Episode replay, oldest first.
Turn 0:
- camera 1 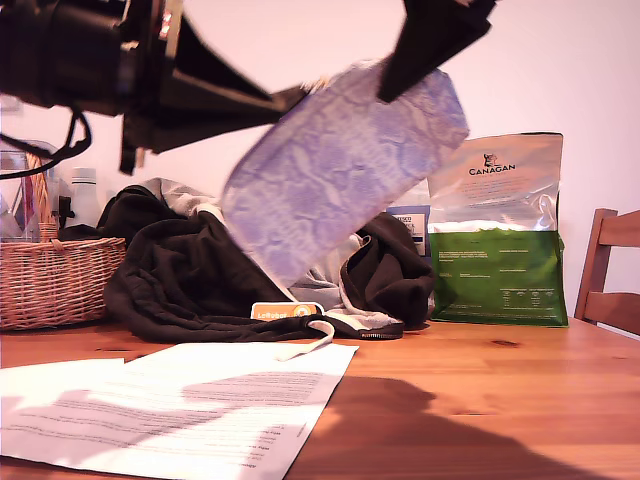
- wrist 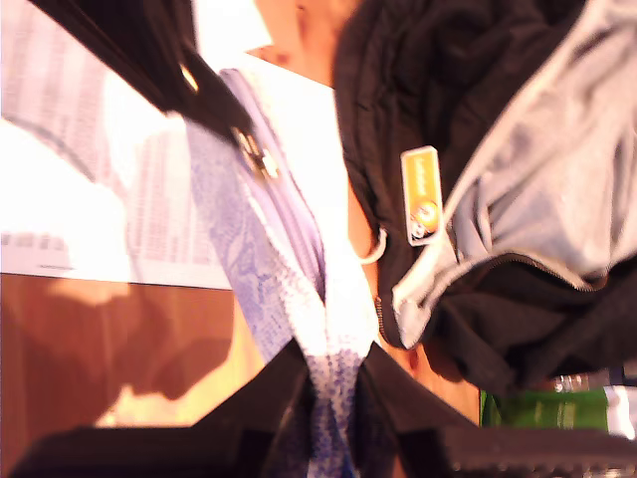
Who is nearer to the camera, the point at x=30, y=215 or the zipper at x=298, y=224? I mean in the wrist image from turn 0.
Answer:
the zipper at x=298, y=224
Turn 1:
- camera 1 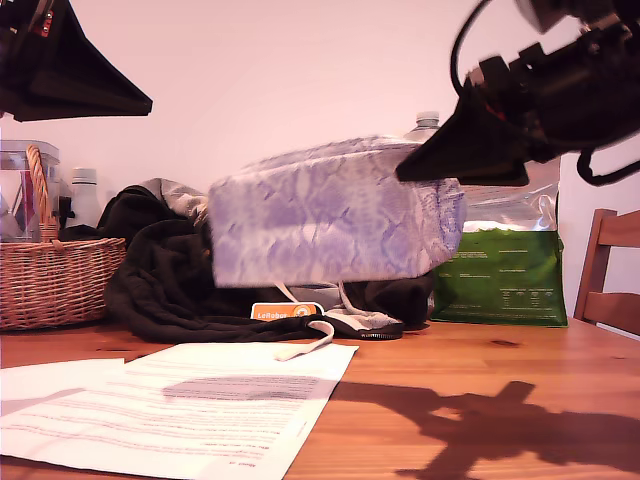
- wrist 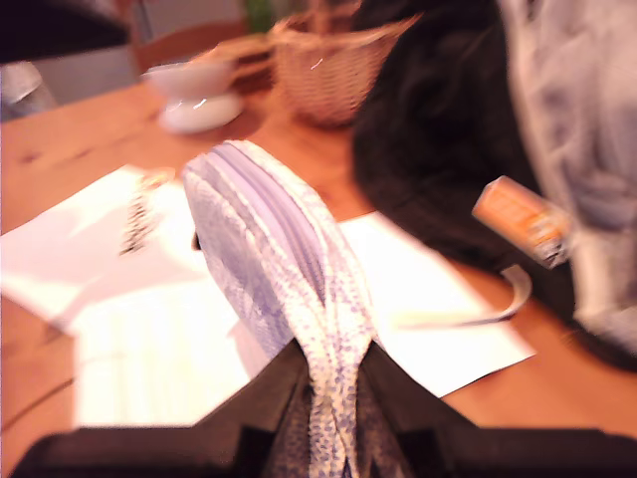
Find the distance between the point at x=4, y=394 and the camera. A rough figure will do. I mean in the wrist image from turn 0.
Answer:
265 millimeters
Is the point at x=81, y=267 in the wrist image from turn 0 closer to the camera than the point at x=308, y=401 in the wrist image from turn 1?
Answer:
no
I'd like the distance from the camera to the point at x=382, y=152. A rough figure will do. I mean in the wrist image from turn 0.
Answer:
458 millimeters
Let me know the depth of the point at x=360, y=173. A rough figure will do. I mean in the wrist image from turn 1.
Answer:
505 millimeters
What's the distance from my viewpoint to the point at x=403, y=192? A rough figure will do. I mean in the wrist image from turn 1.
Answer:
466 millimeters
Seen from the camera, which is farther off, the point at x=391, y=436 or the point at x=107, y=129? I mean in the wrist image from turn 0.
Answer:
the point at x=107, y=129
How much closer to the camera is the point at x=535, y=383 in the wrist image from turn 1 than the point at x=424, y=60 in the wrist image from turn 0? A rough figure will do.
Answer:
168 millimeters
